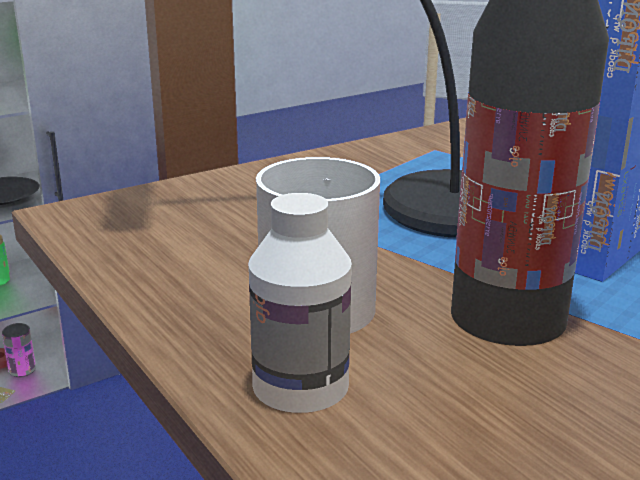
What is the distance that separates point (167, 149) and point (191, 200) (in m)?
2.156

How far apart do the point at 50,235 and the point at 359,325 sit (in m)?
0.282

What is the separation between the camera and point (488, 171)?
49.3 cm

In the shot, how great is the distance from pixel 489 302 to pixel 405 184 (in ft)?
0.753

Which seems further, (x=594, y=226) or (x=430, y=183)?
(x=430, y=183)

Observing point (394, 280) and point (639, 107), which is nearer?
point (639, 107)

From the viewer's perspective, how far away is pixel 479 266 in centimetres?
51.9

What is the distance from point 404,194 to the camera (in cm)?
71.2

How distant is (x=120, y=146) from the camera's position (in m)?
1.916

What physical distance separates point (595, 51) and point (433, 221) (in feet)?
0.776

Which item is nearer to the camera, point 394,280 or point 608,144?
point 608,144

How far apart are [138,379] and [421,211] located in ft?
0.897

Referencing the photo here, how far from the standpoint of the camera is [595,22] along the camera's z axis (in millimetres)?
459

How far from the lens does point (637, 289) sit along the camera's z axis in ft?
1.962

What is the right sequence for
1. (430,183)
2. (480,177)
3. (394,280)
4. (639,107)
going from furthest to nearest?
(430,183) → (394,280) → (639,107) → (480,177)

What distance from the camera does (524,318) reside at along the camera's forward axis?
1.709 ft

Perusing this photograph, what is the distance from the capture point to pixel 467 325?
54.2cm

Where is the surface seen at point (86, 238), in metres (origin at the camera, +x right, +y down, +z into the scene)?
(-0.186, -0.001, 0.673)

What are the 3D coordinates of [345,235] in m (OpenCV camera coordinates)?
(0.015, -0.003, 0.511)

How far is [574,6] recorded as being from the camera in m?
0.452

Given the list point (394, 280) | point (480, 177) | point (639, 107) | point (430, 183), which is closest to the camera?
point (480, 177)

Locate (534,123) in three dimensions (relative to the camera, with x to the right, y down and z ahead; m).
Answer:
(0.119, -0.065, 0.469)

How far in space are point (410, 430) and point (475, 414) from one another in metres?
0.040
